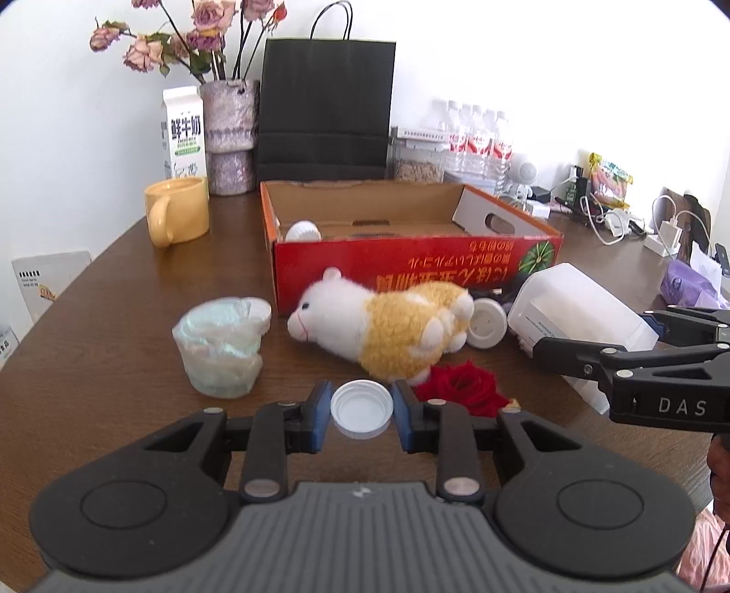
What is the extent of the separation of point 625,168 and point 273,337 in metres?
1.135

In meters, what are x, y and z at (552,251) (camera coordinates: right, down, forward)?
(0.222, -0.063, 0.353)

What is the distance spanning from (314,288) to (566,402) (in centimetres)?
21.7

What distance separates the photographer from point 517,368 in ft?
0.844

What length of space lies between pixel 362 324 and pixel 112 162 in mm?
838

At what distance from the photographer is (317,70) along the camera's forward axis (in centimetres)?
52.7

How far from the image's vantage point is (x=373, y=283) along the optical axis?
30.1 centimetres

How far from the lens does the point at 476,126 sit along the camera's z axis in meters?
0.684

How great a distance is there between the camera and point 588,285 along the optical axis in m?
0.176

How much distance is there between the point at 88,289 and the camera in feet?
1.016

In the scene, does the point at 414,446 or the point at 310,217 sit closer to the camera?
the point at 414,446

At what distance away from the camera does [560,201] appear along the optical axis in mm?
791

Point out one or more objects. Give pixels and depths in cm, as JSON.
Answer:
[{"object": "white bottle cap", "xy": [362, 408], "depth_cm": 13.4}, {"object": "white lid", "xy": [304, 231], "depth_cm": 37.5}, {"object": "brown worktop", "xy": [114, 329], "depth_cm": 25.9}]

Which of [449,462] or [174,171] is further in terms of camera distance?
[174,171]

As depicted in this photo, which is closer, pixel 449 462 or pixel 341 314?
pixel 449 462

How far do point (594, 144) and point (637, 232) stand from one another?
28.1cm

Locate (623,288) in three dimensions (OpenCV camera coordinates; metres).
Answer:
(0.405, -0.026, 0.417)

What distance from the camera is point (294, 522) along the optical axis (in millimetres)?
49
